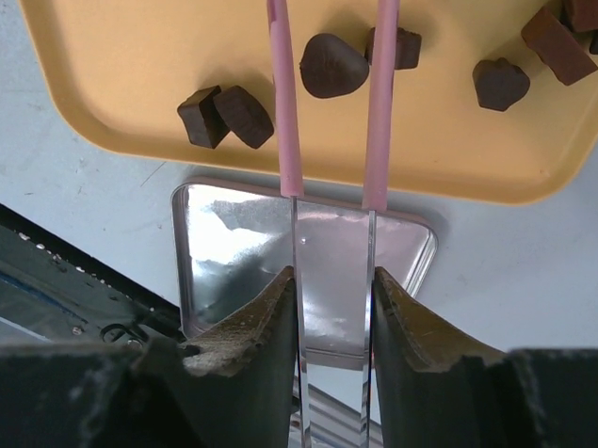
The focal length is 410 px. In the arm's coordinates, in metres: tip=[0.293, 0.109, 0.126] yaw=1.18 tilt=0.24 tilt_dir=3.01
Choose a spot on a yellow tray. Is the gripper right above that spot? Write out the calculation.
Yellow tray: pixel (133, 50)
Going straight down, the gripper lands at: (346, 131)
Error right in the picture ≈ -0.117 m
Error up in the picture ≈ 0.047 m
Picture right, in the arm's axes = (cos(yaw), sin(yaw)) = (cos(1.18), sin(1.18)) = (0.381, 0.925)
Picture up, in the arm's axes = (-sin(yaw), cos(yaw)) = (-0.925, 0.381)
Move = error right * picture right + error up * picture up = -0.117 * (0.381, 0.925) + 0.047 * (-0.925, 0.381) = (-0.088, -0.090) m
New position = tip + move = (0.293, 0.109) + (-0.088, -0.090) = (0.205, 0.019) m
Distance to move = sqrt((-0.088)^2 + (-0.090)^2) = 0.126 m
Lined up (within 0.02 m)? 0.126 >= 0.02, so no
